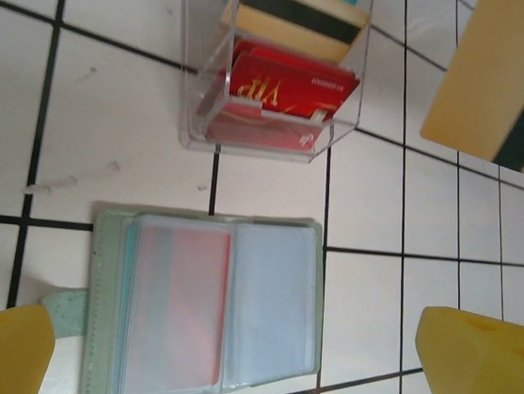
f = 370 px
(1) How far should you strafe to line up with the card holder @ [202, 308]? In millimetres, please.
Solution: left by 17
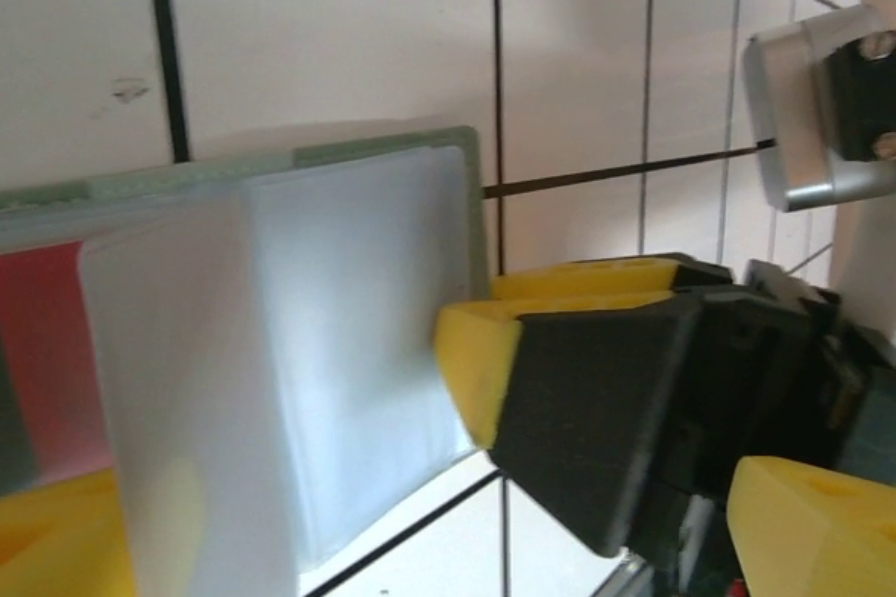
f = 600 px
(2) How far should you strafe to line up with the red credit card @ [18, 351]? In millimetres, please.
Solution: left by 74
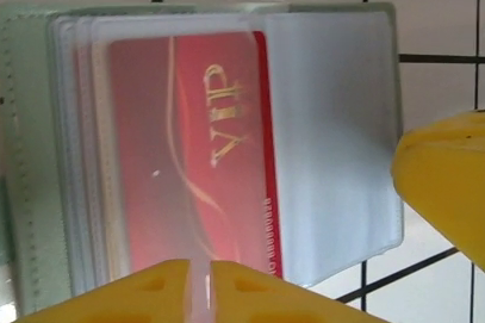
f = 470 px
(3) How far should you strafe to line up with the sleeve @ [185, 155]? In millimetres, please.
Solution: left by 4
